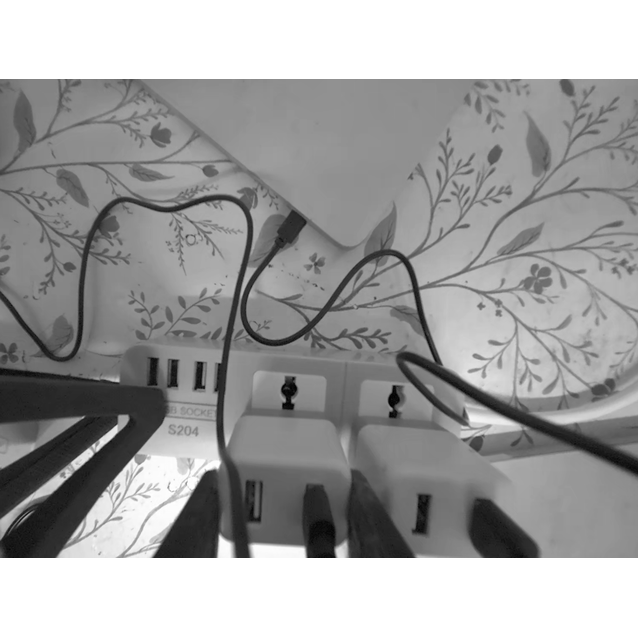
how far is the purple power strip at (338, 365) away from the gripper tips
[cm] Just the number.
5.5

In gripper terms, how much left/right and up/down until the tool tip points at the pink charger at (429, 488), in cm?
4.7 to the right and 0.3 up

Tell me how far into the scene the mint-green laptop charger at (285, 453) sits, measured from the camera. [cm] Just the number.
9.1

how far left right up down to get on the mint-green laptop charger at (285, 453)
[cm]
0.0 to the right and 1.3 up

